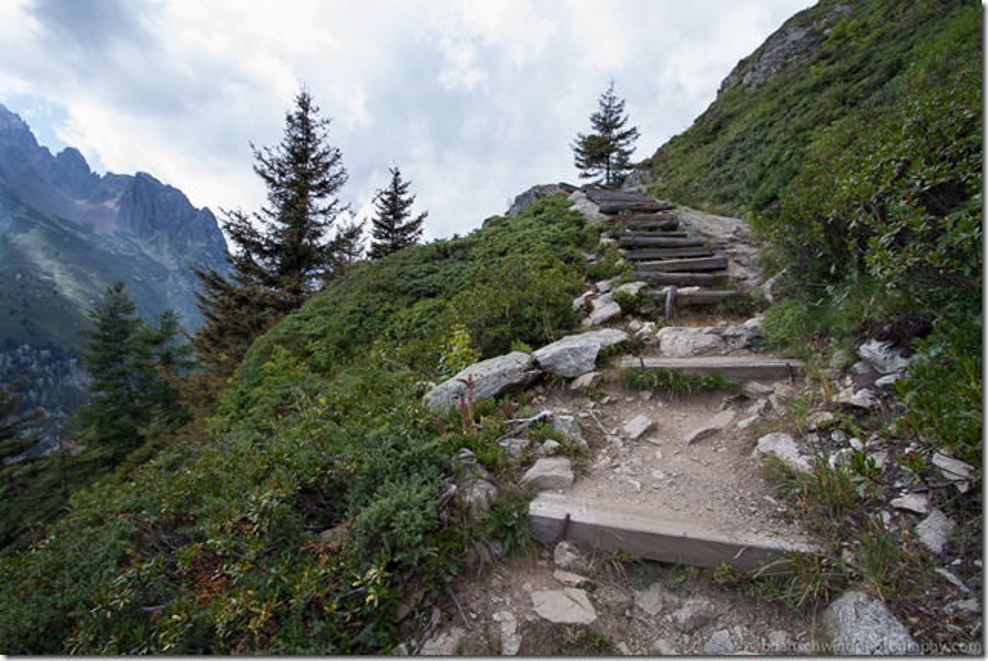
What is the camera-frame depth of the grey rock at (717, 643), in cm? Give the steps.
Edge pixels: (703, 646), (734, 646)
Physical size across the view ≈ 16.8 cm
Size in the image = 734 − 703 = 31 px
Focal length ≈ 410 px
Distance = focal length × physical size ÷ size in the image = 410 × 16.8 ÷ 31 = 222.2 cm
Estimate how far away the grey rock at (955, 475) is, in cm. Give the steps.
Edge pixels: (934, 452), (972, 486)
Physical size across the view ≈ 29.2 cm
Size in the image = √((972 − 934)² + (486 − 452)²) = 51 px
Distance = focal length × physical size ÷ size in the image = 410 × 29.2 ÷ 51 = 234.7 cm
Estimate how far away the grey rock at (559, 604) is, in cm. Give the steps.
Edge pixels: (532, 608), (594, 608)
Physical size across the view ≈ 36.1 cm
Size in the image = 594 − 532 = 62 px
Distance = focal length × physical size ÷ size in the image = 410 × 36.1 ÷ 62 = 238.7 cm
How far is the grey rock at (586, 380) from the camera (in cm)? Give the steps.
Edge pixels: (569, 385), (603, 377)
Physical size across the view ≈ 38.2 cm
Size in the image = √((603 − 569)² + (385 − 377)²) = 35 px
Distance = focal length × physical size ÷ size in the image = 410 × 38.2 ÷ 35 = 447.5 cm
